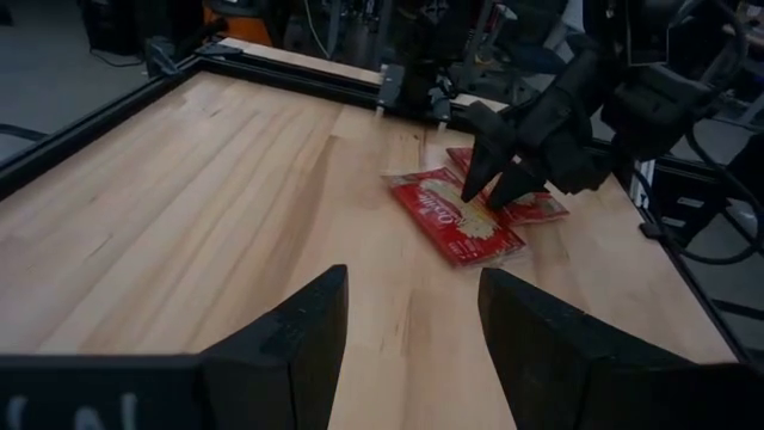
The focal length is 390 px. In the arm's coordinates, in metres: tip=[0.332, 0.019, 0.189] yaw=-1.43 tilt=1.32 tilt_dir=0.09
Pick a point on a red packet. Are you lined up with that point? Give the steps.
Red packet: pixel (462, 228)
Going straight down, the gripper lands: below the picture
Error right in the picture ≈ 0.109 m
Error up in the picture ≈ 0.270 m
Picture right, in the arm's axes = (cos(yaw), sin(yaw)) = (cos(-1.43), sin(-1.43)) = (0.140, -0.990)
Picture up, in the arm's axes = (-sin(yaw), cos(yaw)) = (0.990, 0.140)
Move = error right × picture right + error up × picture up = 0.109 × (0.140, -0.990) + 0.270 × (0.990, 0.140) = (0.283, -0.070) m
New position = tip + move = (0.332, 0.019) + (0.283, -0.070) = (0.615, -0.051) m
Length of the move = √(0.283² + (-0.070)²) = 0.292 m
Lined up (within 0.02 m)? 0.292 ≥ 0.02, so no
